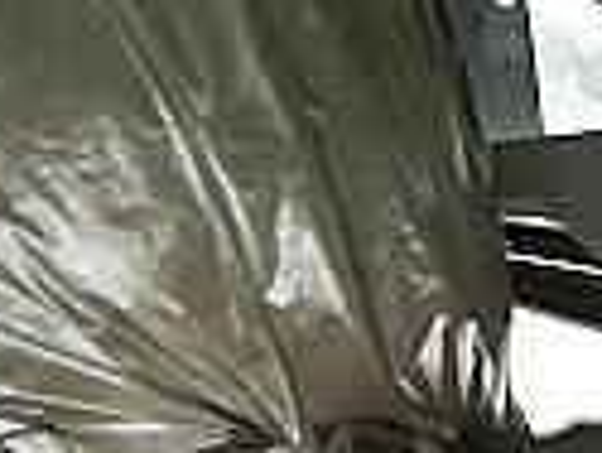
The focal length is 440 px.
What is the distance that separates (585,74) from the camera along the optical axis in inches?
38.55

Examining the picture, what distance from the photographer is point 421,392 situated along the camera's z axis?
134 mm

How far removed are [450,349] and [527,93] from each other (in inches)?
22.37

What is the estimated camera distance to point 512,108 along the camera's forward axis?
57.0 cm

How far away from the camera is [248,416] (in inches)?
5.66

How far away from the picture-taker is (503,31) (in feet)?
1.897

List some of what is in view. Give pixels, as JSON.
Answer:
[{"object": "trash bag", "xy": [228, 219]}]

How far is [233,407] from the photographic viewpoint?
144 millimetres

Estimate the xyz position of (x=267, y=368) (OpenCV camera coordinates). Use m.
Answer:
(-0.010, 0.045, 0.139)

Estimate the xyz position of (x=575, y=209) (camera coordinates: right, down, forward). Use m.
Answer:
(0.093, -0.006, 0.141)

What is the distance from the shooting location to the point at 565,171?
14.2 cm

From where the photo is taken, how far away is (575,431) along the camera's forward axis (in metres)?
0.128
